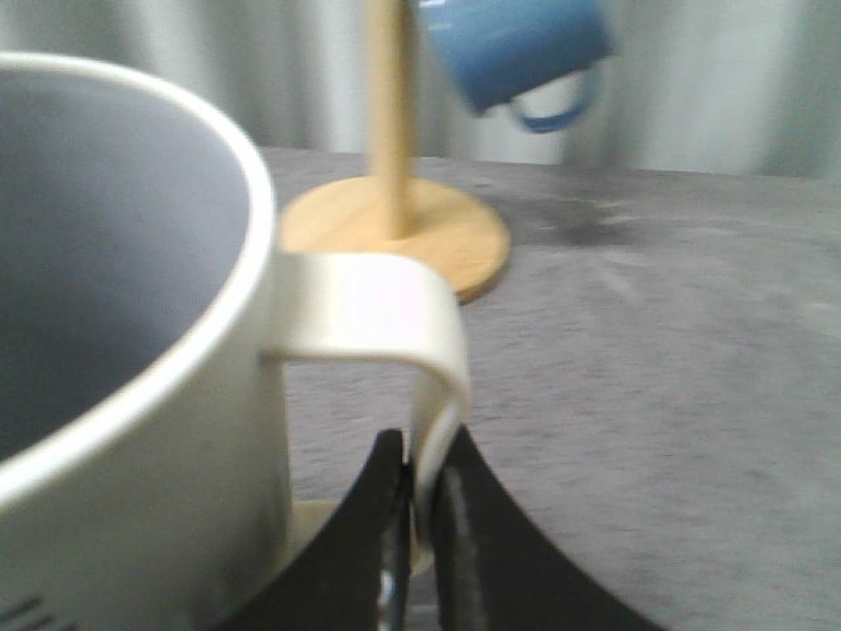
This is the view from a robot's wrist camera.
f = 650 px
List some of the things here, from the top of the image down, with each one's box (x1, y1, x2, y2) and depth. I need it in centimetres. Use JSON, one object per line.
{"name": "blue mug", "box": [417, 0, 611, 133], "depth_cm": 26.6}
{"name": "wooden mug holder", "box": [279, 0, 511, 302], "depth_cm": 36.9}

